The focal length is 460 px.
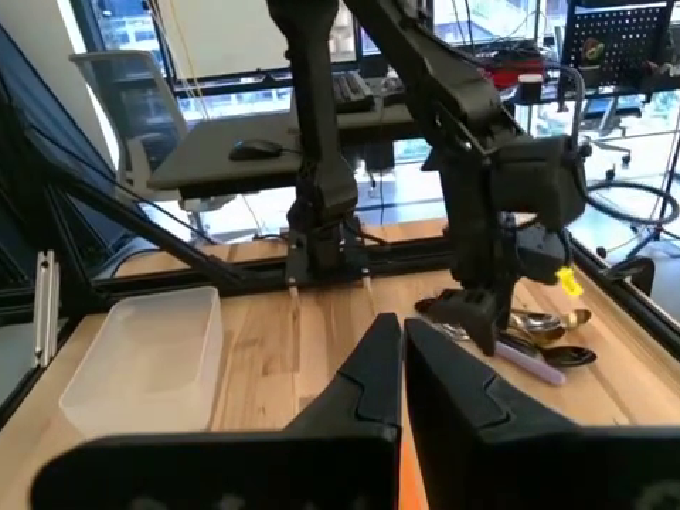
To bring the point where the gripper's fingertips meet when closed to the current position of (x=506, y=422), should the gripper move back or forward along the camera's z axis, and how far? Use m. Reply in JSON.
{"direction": "back", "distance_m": 0.050}

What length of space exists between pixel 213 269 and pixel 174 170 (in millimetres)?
506

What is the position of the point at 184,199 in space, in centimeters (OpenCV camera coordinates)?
(-34.5, -12.6, 104.6)

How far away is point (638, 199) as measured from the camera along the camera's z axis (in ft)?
9.04

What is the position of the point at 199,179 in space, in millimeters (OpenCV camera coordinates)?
(-307, -167, 1025)

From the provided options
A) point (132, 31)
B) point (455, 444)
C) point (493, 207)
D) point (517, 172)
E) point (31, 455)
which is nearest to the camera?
point (455, 444)

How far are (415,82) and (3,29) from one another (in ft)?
10.79

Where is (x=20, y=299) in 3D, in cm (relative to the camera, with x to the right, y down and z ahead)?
(-48.0, 6.7, 71.3)

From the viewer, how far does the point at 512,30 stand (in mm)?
3185

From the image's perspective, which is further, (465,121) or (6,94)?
(6,94)

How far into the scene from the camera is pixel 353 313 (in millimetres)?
613

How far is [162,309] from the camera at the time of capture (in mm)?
587

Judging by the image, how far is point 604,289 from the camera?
59.1 cm

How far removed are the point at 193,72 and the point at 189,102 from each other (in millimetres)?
188

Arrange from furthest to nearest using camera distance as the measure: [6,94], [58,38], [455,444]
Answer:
[58,38], [6,94], [455,444]

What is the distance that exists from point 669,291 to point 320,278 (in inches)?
77.01

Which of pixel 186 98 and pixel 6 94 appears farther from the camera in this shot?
pixel 186 98

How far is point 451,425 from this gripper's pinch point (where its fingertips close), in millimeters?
41

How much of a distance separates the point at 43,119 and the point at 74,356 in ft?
8.83

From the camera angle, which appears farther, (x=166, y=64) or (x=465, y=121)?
(x=166, y=64)

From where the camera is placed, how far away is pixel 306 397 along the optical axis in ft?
1.61

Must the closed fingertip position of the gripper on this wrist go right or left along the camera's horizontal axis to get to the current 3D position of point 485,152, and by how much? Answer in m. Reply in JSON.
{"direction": "right", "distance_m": 0.108}

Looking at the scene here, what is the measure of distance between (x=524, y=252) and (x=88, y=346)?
55.6cm

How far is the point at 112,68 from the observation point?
6.356ft

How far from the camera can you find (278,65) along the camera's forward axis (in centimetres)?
295.0

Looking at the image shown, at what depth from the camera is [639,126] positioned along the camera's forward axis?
10.679 feet

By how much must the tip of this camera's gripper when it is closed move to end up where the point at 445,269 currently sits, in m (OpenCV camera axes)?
(0.143, 0.004, 0.577)
